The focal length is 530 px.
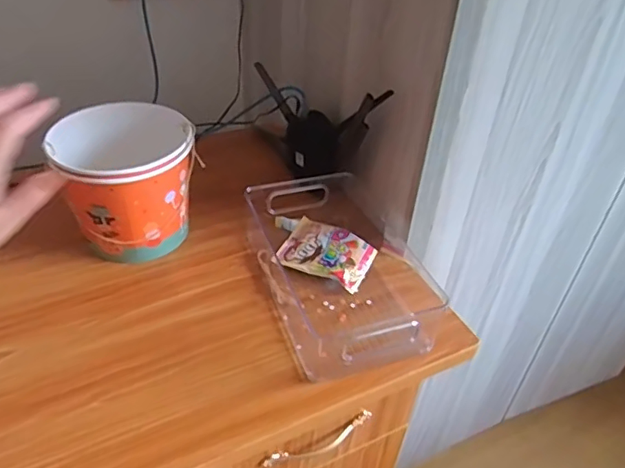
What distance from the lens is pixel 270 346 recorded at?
0.573 meters

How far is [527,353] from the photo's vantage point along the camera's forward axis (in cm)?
109.4

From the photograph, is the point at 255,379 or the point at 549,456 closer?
the point at 255,379

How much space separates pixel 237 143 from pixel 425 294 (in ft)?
1.351

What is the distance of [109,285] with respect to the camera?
0.632 metres

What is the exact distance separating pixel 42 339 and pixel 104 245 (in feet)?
0.415

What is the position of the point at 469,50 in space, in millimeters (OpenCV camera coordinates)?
(161, -188, 543)

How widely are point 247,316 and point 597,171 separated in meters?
0.571

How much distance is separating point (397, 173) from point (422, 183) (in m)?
0.046

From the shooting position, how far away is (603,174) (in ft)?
2.654

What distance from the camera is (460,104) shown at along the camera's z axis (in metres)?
0.584

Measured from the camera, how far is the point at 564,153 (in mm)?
726

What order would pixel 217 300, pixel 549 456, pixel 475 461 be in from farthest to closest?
1. pixel 549 456
2. pixel 475 461
3. pixel 217 300

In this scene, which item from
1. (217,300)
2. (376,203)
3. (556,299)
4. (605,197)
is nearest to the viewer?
(217,300)

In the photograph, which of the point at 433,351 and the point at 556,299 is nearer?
the point at 433,351

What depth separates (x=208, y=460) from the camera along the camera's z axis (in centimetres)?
47.6

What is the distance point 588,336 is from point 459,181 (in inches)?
27.69

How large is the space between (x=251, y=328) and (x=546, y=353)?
792 mm

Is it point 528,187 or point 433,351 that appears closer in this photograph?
point 433,351

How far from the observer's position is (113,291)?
62.4cm

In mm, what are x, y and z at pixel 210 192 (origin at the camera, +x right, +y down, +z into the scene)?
(-152, -62, 788)

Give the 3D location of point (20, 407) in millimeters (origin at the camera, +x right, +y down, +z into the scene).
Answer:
(-277, 165, 501)

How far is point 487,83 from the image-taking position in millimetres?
585
